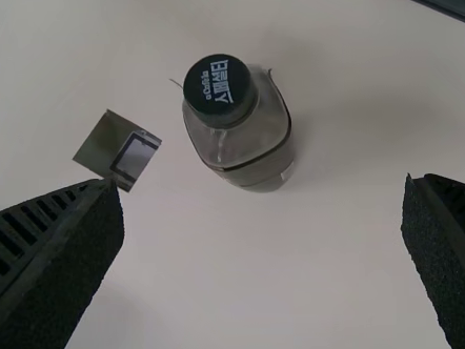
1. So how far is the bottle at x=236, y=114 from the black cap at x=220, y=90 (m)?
The distance is about 0.015 m.
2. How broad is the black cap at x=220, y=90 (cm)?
Probably around 3.7 cm.
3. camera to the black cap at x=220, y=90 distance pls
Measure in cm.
22.4 cm or so.
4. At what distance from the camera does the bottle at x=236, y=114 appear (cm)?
22.7 cm from the camera.
